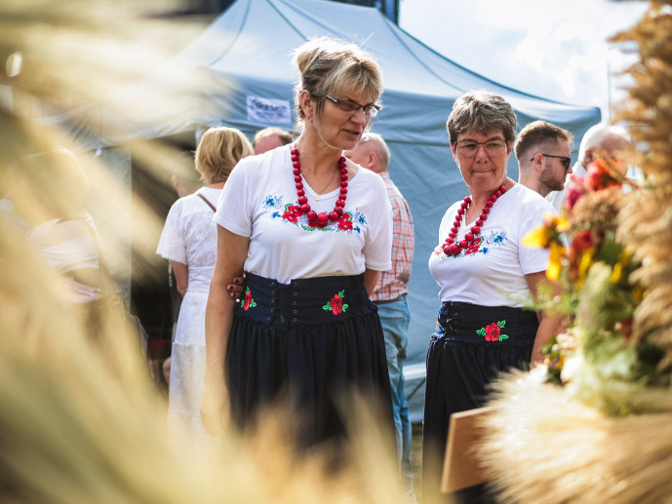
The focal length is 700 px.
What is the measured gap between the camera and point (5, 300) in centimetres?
27

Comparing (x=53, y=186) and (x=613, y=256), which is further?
(x=613, y=256)

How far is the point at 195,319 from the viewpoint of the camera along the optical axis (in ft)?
13.9

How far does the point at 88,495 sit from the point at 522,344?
8.74ft

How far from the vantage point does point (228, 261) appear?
2547 mm

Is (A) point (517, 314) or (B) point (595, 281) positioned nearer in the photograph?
(B) point (595, 281)

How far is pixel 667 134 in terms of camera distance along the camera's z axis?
2.34 ft

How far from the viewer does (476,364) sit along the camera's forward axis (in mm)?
2762

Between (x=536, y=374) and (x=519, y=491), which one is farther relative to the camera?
(x=536, y=374)

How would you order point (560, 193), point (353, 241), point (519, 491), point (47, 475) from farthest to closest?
point (560, 193) > point (353, 241) > point (519, 491) > point (47, 475)

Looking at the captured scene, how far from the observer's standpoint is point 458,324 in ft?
9.39

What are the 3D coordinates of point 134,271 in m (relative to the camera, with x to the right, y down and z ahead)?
(-0.10, 0.01, 0.34)

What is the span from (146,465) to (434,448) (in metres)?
2.71

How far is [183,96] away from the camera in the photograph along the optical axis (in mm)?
305

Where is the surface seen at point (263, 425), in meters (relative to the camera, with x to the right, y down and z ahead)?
(-0.03, 0.07, 0.30)

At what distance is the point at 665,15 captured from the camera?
74 cm

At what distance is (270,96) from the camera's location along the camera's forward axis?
5833mm

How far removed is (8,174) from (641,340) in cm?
72

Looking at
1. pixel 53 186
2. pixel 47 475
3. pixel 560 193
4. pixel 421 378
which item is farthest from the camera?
pixel 421 378

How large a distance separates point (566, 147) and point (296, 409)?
91.2 inches

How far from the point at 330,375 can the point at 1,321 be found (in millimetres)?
2221

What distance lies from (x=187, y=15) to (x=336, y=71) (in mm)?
2176

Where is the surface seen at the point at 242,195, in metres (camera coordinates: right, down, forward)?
(-0.33, -0.20, 2.51)
